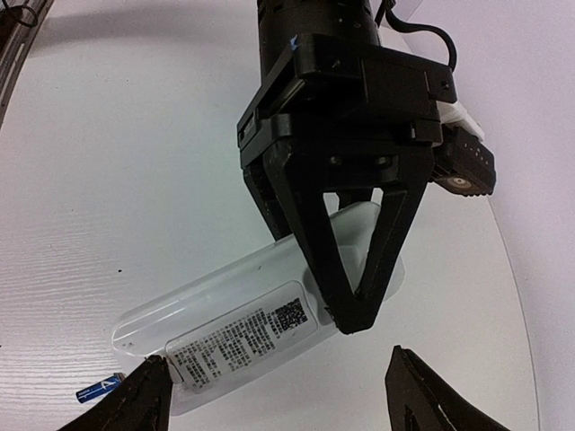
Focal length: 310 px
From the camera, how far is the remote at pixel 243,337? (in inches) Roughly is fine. 4 inches
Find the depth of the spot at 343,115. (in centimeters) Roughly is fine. 9 centimeters
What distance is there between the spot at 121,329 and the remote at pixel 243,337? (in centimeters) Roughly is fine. 5 centimeters
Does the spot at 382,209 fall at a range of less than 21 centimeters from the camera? yes
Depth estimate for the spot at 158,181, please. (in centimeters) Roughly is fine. 28 centimeters
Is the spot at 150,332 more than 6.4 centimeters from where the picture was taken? yes
